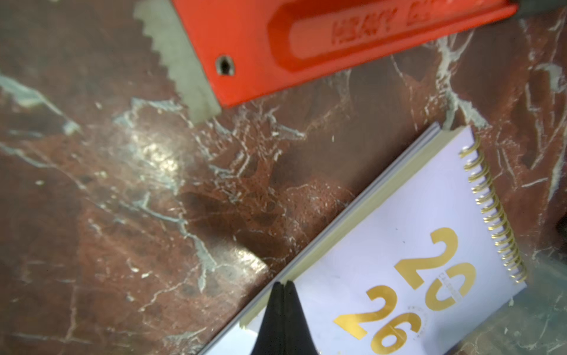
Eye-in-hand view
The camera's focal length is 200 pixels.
closest to lens, the spot at pixel (187, 178) or the spot at pixel (437, 320):
spot at pixel (187, 178)
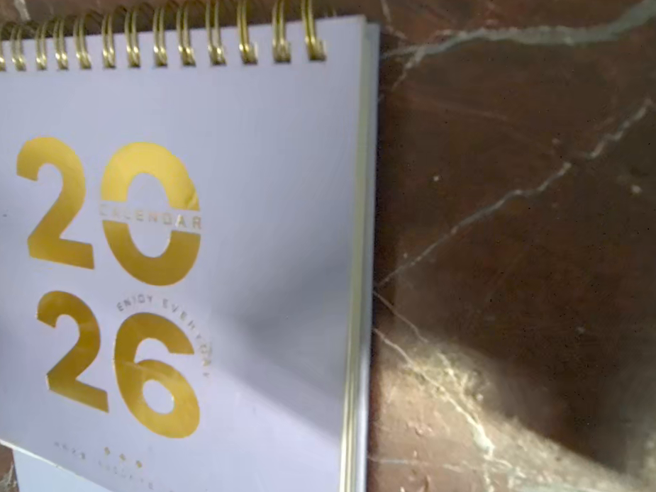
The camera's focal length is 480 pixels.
closest to lens, the spot at pixel (406, 132) or the spot at pixel (237, 444):
spot at pixel (406, 132)
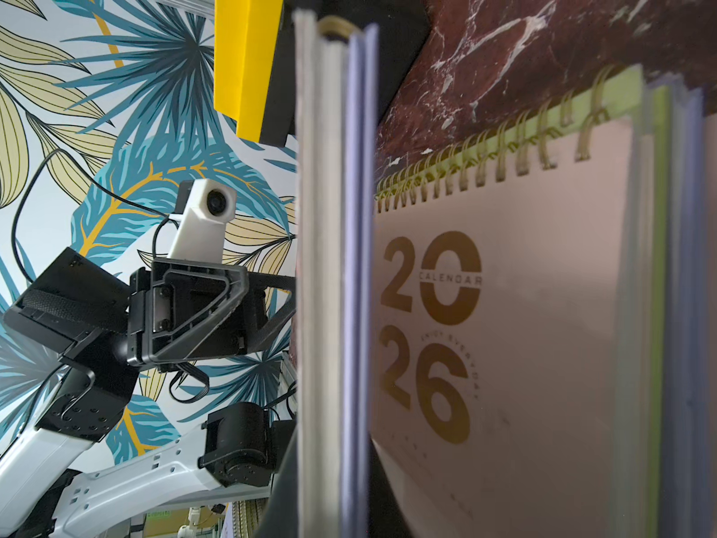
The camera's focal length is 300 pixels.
closest to lens, the spot at pixel (592, 227) or the spot at pixel (266, 466):
spot at pixel (592, 227)
